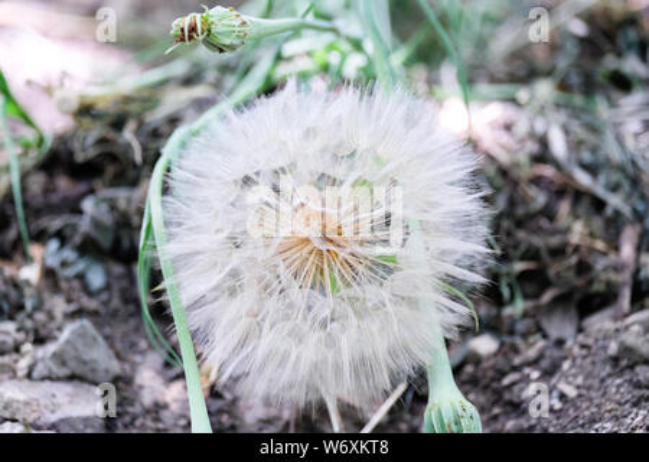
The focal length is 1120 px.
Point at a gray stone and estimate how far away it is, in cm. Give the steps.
Pixel: (77, 355)
Opposite edges: (36, 358), (113, 354)
Span in the image = √((113 - 36)² + (358 - 354)²) = 77 px
Real span ≈ 2.1 cm
Depth = focal length · real span / span in the image = 1120 · 2.1 / 77 = 30.5 cm
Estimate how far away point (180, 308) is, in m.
0.28
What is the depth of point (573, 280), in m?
0.34
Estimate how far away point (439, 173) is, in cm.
27.5
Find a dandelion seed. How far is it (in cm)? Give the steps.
Pixel: (323, 241)
Opposite edges: (219, 380), (427, 106)
Span in the image = √((427 - 219)² + (380 - 106)²) = 344 px
Real span ≈ 8.5 cm
Depth = focal length · real span / span in the image = 1120 · 8.5 / 344 = 27.7 cm
